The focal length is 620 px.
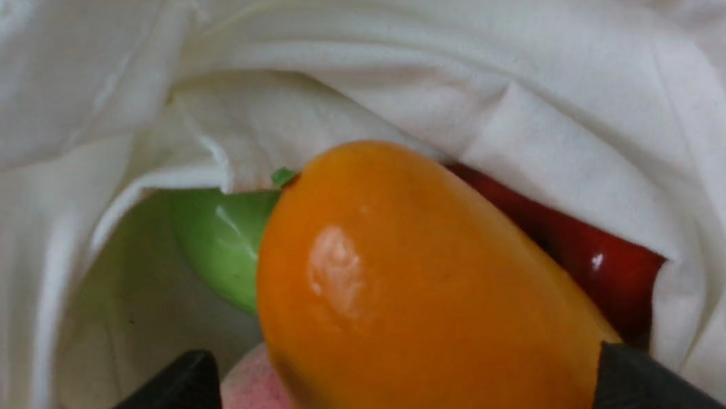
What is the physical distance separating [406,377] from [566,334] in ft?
0.11

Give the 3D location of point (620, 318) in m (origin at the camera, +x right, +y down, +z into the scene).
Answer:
(0.067, 0.030, 0.162)

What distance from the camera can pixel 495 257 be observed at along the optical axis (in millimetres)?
120

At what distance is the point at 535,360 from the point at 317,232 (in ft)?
0.16

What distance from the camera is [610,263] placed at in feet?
0.53

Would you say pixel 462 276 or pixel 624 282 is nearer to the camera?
pixel 462 276

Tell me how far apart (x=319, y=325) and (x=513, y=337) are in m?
0.04

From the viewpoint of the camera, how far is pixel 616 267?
6.31 inches

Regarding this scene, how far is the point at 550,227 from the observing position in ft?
0.55

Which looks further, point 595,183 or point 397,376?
point 595,183

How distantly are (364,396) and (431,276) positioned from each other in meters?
0.03

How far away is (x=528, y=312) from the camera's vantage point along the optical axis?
11.9 cm

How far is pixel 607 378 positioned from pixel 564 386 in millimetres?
13

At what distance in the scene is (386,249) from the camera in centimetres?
11.7

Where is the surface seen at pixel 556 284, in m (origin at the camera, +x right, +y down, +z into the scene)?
(0.039, 0.016, 0.126)

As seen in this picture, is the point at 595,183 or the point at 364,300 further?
the point at 595,183

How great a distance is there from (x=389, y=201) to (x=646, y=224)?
0.07 metres

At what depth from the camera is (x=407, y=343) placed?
115 millimetres

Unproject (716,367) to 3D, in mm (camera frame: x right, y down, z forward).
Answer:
(92, 42, 160)

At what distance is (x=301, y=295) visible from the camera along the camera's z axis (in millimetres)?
118

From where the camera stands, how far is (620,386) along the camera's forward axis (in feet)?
0.33
